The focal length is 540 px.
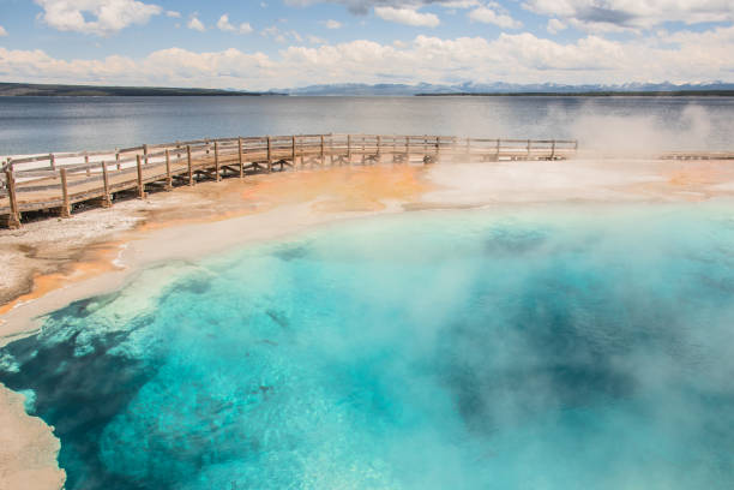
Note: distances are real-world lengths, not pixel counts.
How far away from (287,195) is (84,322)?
1275cm

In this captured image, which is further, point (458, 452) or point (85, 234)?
point (85, 234)

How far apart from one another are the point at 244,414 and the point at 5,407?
3.69 m

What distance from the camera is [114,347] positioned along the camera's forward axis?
10391mm

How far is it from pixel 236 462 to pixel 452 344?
517 centimetres

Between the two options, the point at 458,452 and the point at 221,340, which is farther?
the point at 221,340

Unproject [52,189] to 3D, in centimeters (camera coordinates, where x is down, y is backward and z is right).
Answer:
(-196, -1886, -1107)

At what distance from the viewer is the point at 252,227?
58.9 ft

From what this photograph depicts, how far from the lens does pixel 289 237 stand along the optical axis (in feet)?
56.3

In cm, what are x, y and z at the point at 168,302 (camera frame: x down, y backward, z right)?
(131, -1238, -458)

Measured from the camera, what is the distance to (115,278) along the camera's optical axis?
1321cm

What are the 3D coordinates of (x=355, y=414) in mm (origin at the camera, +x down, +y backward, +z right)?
(2844, -8992, -191)

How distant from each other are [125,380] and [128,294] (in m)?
3.47

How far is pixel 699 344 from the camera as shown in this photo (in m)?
11.3

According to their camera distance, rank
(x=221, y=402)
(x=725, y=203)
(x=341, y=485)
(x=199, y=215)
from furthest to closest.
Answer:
1. (x=725, y=203)
2. (x=199, y=215)
3. (x=221, y=402)
4. (x=341, y=485)

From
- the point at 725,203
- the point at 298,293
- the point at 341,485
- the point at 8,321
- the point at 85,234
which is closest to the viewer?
the point at 341,485

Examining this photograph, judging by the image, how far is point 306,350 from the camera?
35.8ft

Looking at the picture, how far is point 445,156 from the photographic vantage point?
34469 mm

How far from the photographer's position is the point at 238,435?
8.27 metres

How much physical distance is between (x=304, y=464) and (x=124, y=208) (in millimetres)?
14915

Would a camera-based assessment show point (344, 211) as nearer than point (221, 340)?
No

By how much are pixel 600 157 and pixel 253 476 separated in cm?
3355

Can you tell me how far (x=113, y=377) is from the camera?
9477mm
